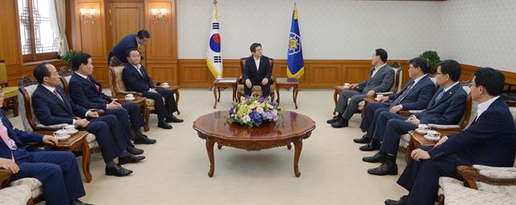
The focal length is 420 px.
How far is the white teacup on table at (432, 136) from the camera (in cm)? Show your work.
Endpoints: (424, 135), (440, 137)
Physical span ≈ 14.6 cm
Apparent span = √((440 - 424)² + (137 - 135)²) = 16 px
Distance = focal length · physical span / apparent span = 420 · 14.6 / 16 = 383.2 cm
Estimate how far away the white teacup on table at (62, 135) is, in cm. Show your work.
Endpoints: (57, 130), (66, 139)
Physical span ≈ 11.5 cm
Apparent span = √((66 - 57)² + (139 - 130)²) = 13 px
Distance = focal length · physical span / apparent span = 420 · 11.5 / 13 = 371.5 cm
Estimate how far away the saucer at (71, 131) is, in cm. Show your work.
Endpoints: (65, 132), (78, 130)
Physical span ≈ 12.1 cm
Apparent span = √((78 - 65)² + (132 - 130)²) = 13 px
Distance = focal length · physical span / apparent span = 420 · 12.1 / 13 = 390.9 cm
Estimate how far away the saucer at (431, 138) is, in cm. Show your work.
Endpoints: (423, 136), (440, 137)
Physical span ≈ 14.7 cm
Apparent span = √((440 - 423)² + (137 - 136)²) = 17 px
Distance = focal length · physical span / apparent span = 420 · 14.7 / 17 = 363.2 cm
